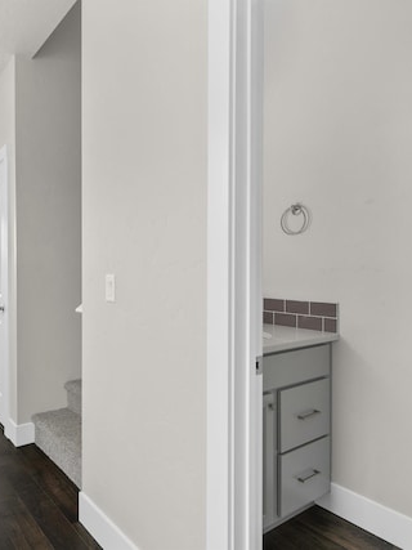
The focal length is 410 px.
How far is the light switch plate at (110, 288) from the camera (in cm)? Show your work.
Edges: (110, 273), (110, 302)
Physical size ≈ 12.0 cm
Size in pixels = 302 - 273 = 29 px
Distance = focal length × physical size / size in pixels = 410 × 12.0 / 29 = 169.7 cm
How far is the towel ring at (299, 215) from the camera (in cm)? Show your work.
Edges: (295, 203), (295, 235)
Physical size ≈ 17.5 cm
Size in pixels = 235 - 203 = 32 px
Distance = focal length × physical size / size in pixels = 410 × 17.5 / 32 = 224.2 cm
